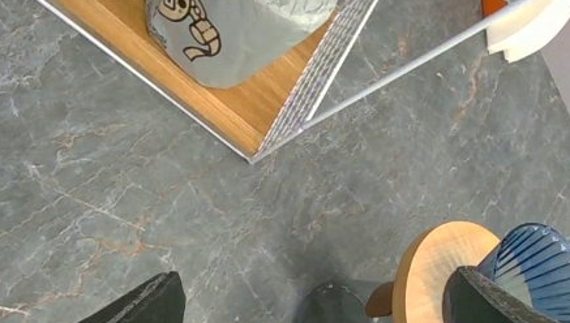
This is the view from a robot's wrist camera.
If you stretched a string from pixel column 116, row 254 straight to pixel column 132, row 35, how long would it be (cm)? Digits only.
15.8
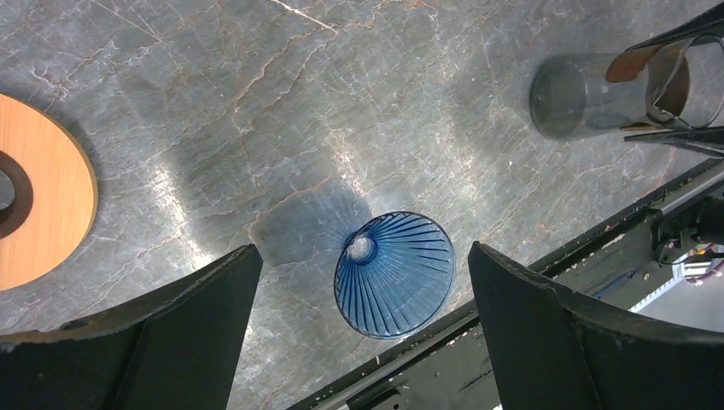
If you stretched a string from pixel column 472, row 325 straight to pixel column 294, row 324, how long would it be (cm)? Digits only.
20.0
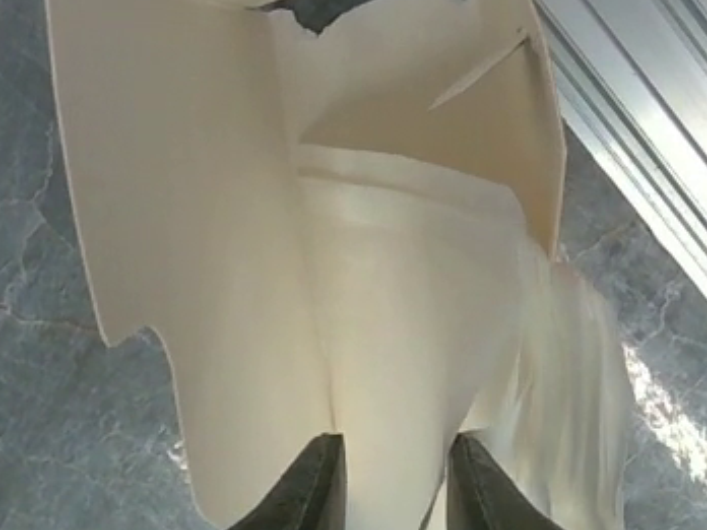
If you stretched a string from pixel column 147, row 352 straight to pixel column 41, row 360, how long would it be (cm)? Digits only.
3.1
